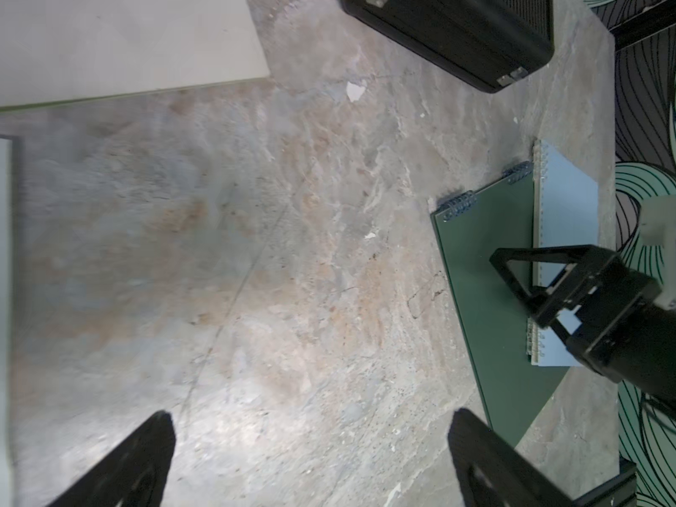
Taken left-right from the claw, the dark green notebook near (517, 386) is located 9.3 inches to the right.
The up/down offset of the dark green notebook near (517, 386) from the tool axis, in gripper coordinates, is 7.1 inches down.
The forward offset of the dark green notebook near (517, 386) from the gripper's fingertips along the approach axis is 6.5 inches.
